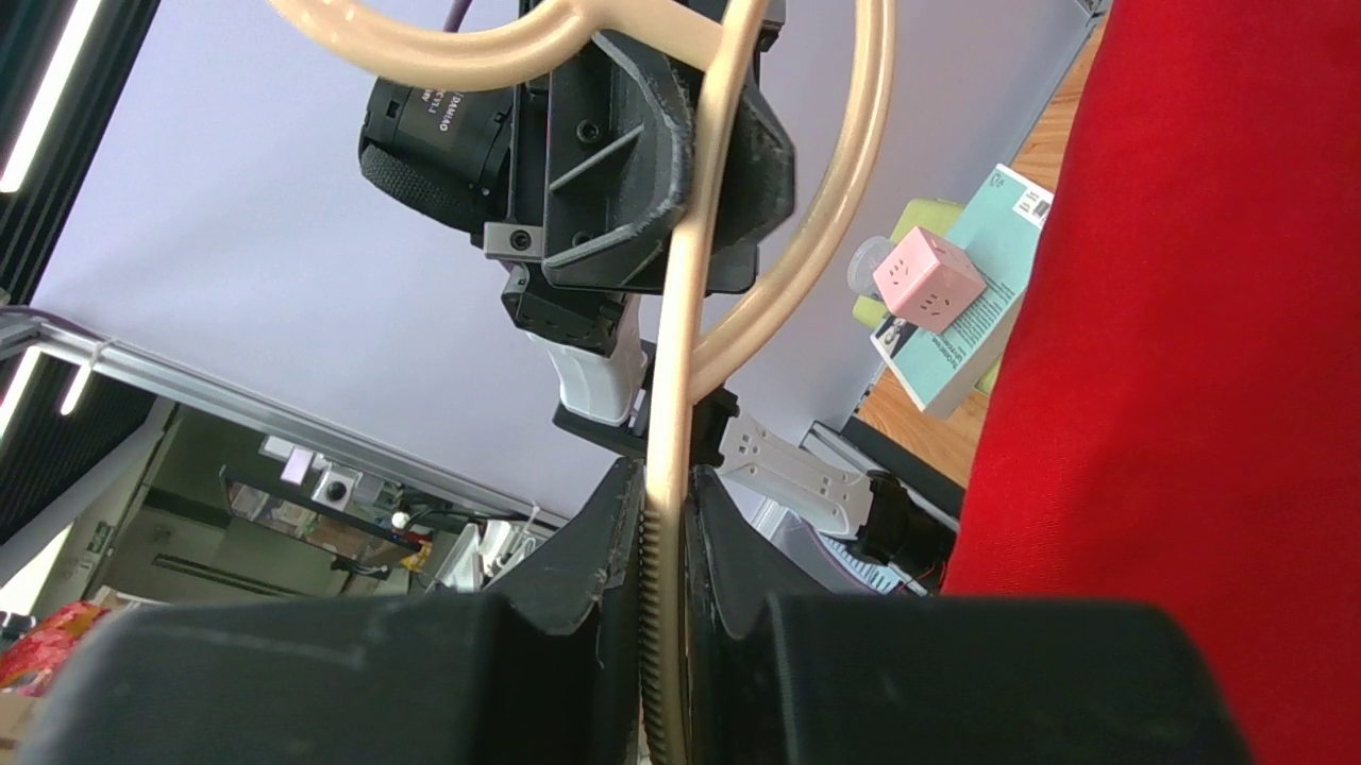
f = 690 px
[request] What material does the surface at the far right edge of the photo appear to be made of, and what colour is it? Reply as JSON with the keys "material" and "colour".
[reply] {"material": "fabric", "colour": "red"}
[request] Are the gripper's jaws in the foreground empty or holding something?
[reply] They are holding something: a beige hanger is pinched between them.
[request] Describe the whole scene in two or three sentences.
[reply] A dark gripper in the foreground holds a beige plastic clothes hanger, with a black and white robot arm behind it. To the right are a large red cloth and a few items on a wood-grain surface, including a pink cube with socket holes and a teal box or book. The view is tilted, with a pale wall or panel, a metal frame and a cluttered room lit by strip lights in the background.
[request] Camera-to-pink cube at (927, 274) range in m? Leave out the unit.
[reply] 0.559
